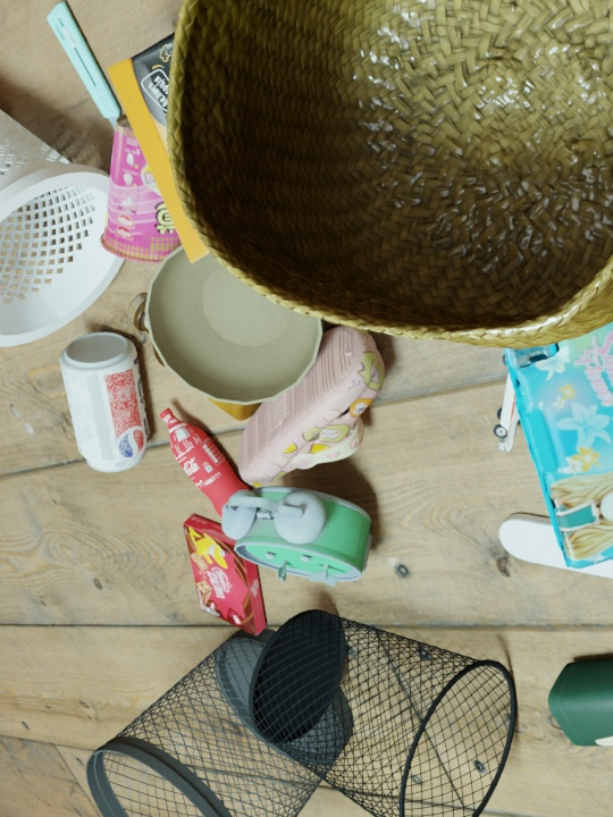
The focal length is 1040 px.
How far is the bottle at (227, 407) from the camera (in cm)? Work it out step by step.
Endpoints: (132, 303), (248, 418)
Actual size ≈ 15.5 cm
Size in the image = √((248 - 132)² + (418 - 303)²) = 163 px
Distance = focal length · actual size / size in the image = 1040 · 15.5 / 163 = 98.9 cm
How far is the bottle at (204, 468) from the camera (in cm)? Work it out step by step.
Endpoints: (163, 410), (230, 497)
Actual size ≈ 11.5 cm
Size in the image = √((230 - 163)² + (497 - 410)²) = 110 px
Distance = focal length · actual size / size in the image = 1040 · 11.5 / 110 = 108.7 cm
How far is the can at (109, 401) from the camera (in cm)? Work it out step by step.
Endpoints: (94, 332), (116, 472)
Actual size ≈ 15.1 cm
Size in the image = √((116 - 94)² + (472 - 332)²) = 142 px
Distance = focal length · actual size / size in the image = 1040 · 15.1 / 142 = 110.6 cm
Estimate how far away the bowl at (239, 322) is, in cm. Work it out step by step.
Endpoints: (148, 288), (300, 379)
Actual size ≈ 15.1 cm
Size in the image = √((300 - 148)² + (379 - 288)²) = 177 px
Distance = focal length · actual size / size in the image = 1040 · 15.1 / 177 = 88.7 cm
